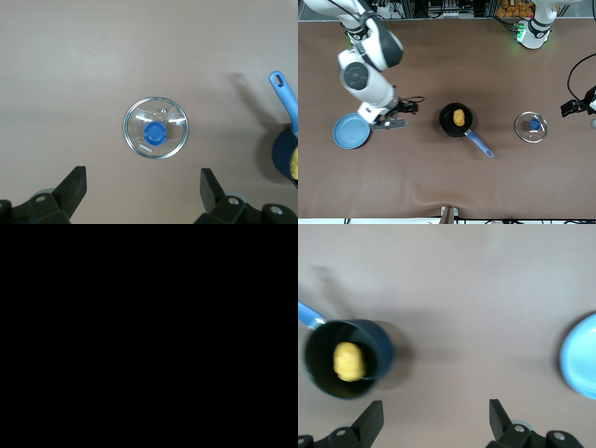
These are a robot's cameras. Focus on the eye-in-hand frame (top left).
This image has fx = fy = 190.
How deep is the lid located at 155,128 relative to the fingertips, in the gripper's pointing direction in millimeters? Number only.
310
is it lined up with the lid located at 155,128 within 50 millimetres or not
Yes.
